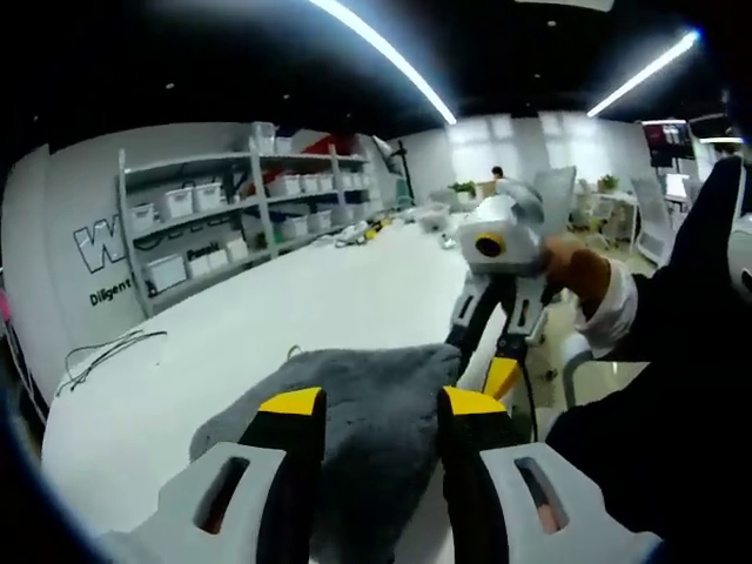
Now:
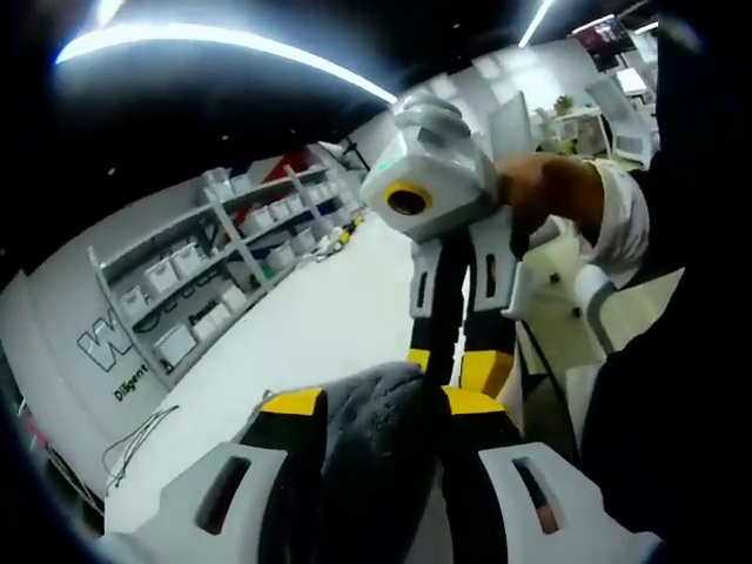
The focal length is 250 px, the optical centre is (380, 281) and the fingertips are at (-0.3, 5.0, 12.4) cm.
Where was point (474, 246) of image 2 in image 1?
[516, 291]
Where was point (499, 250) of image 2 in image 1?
[533, 299]
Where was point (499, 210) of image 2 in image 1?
[541, 274]
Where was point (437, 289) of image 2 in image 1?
[477, 310]
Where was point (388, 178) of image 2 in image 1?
[484, 228]
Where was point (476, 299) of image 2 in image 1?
[510, 325]
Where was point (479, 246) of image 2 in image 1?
[520, 292]
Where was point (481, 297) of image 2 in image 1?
[514, 325]
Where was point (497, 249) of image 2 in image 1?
[532, 298]
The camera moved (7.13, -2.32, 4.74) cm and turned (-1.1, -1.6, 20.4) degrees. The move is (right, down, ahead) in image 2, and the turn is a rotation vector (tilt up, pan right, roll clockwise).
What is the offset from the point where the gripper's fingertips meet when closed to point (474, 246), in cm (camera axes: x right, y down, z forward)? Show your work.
Same point in image 1: (516, 291)
Lens distortion: too large to triangulate
Depth ≈ 14.7 cm
Right of the camera ≈ 5.8 cm
Down from the camera ≈ -2.2 cm
From the fingertips = (right, down, depth) - fingertips = (5.8, -2.2, 14.7) - (-0.3, 5.0, 12.4) = (6.1, -7.2, 2.3) cm
Would closing now pinch that exact spot? no
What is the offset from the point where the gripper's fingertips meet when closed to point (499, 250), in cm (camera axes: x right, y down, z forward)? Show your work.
Same point in image 1: (533, 299)
Lens distortion: too large to triangulate
Depth ≈ 13.0 cm
Right of the camera ≈ 6.8 cm
Down from the camera ≈ -1.7 cm
From the fingertips = (right, down, depth) - fingertips = (6.8, -1.7, 13.0) - (-0.3, 5.0, 12.4) = (7.1, -6.7, 0.6) cm
Would closing now pinch that exact spot? no
